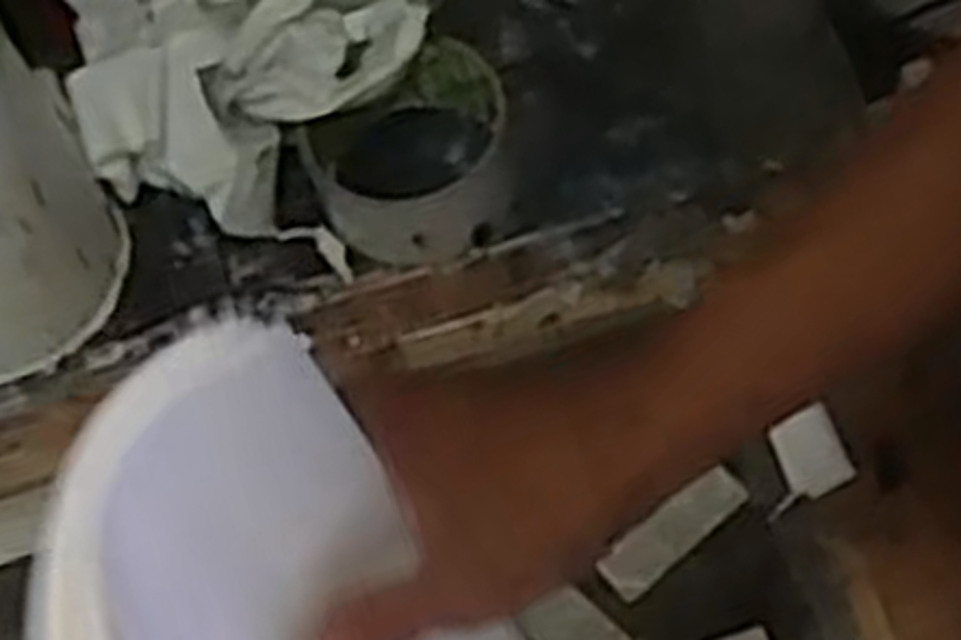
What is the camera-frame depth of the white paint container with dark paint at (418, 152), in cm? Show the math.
Edge pixels: (331, 228), (505, 100)
Real size parallel to the image plane ≈ 8.8 cm
Size in the image = sqrt((505 - 331)^2 + (228 - 100)^2) = 216 px
Focal length ≈ 1700 px
Distance from the camera = focal length * real size / size in the image = 1700 * 8.8 / 216 = 69.3 cm
